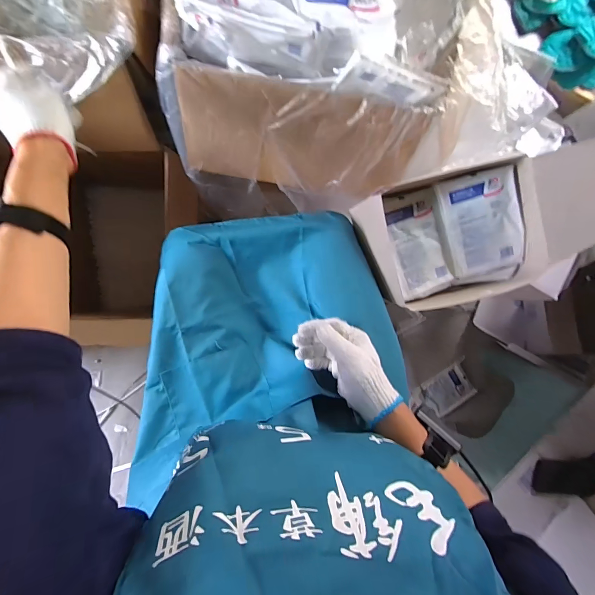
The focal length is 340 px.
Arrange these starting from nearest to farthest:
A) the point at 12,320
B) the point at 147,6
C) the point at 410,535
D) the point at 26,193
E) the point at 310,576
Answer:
the point at 310,576, the point at 410,535, the point at 12,320, the point at 26,193, the point at 147,6

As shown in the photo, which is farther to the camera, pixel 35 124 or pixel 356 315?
pixel 356 315

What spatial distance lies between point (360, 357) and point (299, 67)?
1.415ft

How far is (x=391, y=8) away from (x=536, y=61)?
0.833 m

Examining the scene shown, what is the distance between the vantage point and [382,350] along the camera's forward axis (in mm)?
524

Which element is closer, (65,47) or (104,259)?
(65,47)

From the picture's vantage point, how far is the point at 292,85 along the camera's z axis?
0.495m

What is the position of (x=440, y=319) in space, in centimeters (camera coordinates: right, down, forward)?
(48.0, 7.4, 114.4)

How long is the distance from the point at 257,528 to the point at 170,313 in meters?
0.353

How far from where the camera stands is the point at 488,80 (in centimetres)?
56.1

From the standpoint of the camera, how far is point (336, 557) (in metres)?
0.225

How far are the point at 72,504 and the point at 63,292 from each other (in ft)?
0.656

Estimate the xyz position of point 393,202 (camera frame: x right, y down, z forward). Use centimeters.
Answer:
(17.3, -17.1, 61.2)

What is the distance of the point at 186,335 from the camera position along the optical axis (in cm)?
51.8

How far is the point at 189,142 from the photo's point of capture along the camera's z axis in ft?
1.964

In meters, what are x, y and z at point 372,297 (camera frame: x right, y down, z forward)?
(0.121, 0.000, 0.547)

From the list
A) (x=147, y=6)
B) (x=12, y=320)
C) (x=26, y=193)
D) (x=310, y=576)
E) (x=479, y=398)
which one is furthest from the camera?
(x=479, y=398)

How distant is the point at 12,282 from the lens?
294 millimetres

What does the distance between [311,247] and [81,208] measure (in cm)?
70.0

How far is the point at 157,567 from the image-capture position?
214mm

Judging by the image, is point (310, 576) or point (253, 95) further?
point (253, 95)

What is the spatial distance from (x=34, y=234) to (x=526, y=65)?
4.301 ft

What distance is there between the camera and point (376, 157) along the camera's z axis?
58.6 centimetres
